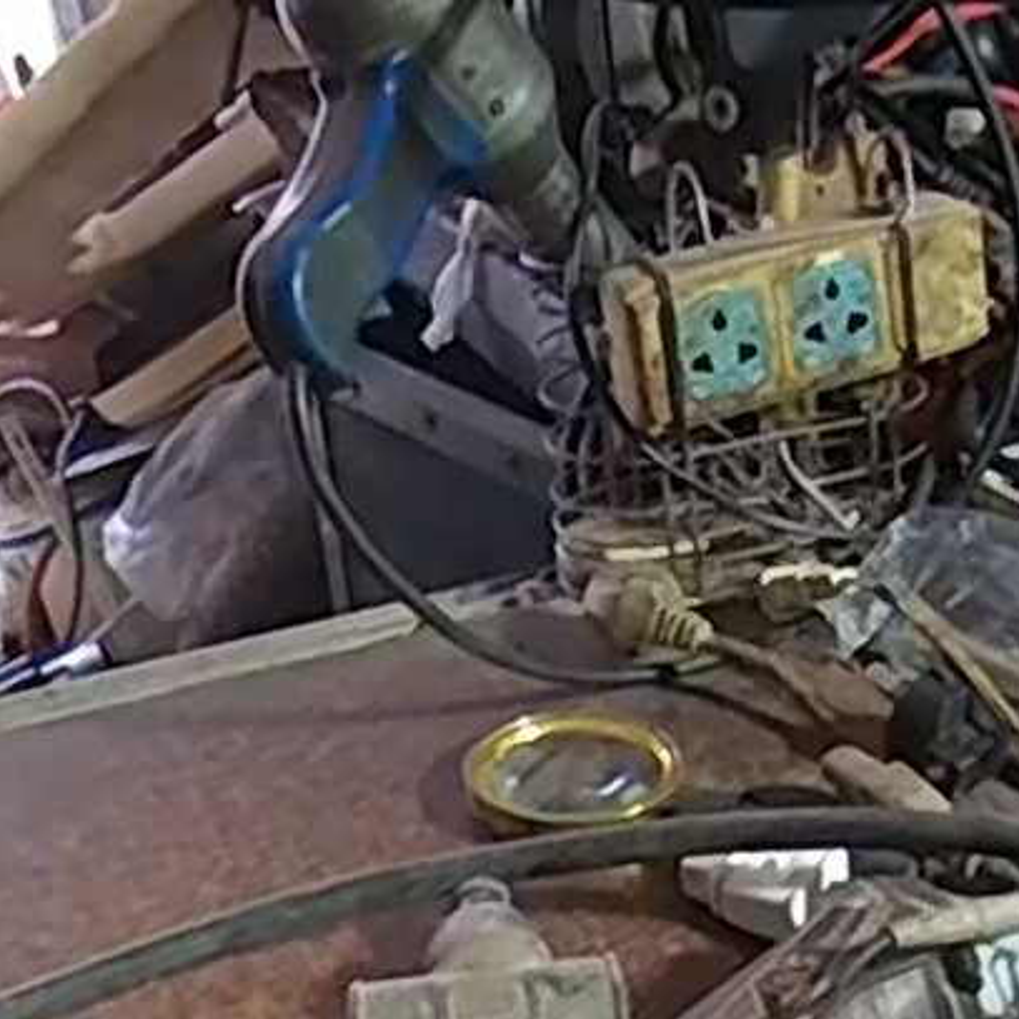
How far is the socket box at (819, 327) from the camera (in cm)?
60.2
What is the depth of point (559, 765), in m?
0.538
